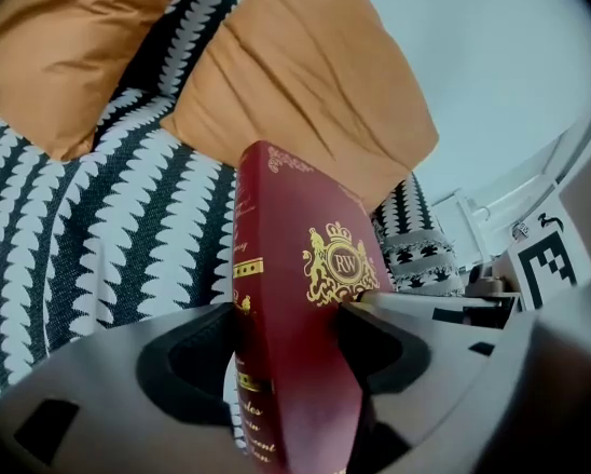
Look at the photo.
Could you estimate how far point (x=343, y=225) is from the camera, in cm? 12.9cm
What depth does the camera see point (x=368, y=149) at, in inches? 10.1in
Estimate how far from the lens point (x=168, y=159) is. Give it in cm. 15.5cm
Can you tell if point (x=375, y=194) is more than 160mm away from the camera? yes
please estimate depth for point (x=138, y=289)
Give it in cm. 10.4cm
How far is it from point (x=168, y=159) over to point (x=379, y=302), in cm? 26.2cm
